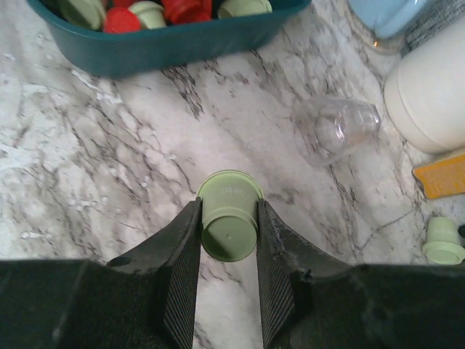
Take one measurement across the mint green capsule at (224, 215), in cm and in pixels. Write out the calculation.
Actual size ≈ 2.5 cm
Opposite edges: (201, 218), (257, 213)
Size in the image = sqrt((257 - 201)^2 + (218 - 213)^2) = 56 px
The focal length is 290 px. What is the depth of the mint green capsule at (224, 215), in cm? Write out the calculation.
Depth = focal length * actual size / size in the image = 290 * 2.5 / 56 = 12.9 cm
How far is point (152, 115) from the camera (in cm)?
25.4
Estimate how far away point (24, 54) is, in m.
0.229
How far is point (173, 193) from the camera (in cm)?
24.2
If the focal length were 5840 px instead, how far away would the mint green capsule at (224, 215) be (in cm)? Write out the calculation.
Depth = focal length * actual size / size in the image = 5840 * 2.5 / 56 = 260.7 cm
